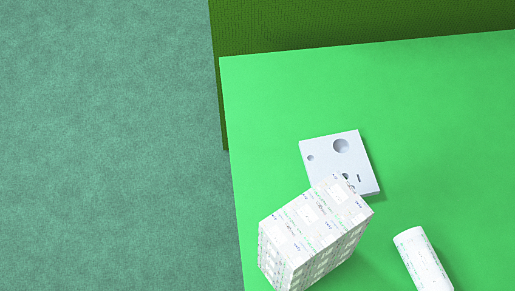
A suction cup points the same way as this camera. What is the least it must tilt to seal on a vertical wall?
62 degrees
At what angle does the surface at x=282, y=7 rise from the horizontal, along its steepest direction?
90 degrees
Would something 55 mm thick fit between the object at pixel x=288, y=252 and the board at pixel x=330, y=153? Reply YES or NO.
NO
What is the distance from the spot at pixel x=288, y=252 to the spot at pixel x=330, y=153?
351 mm
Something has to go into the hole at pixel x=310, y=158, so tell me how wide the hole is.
14 mm
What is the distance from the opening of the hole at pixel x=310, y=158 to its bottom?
6 mm
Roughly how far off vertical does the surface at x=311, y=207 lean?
90 degrees
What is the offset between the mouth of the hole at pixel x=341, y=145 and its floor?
14 mm
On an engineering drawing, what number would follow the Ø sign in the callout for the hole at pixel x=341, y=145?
33 mm
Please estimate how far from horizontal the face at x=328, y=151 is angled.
0 degrees
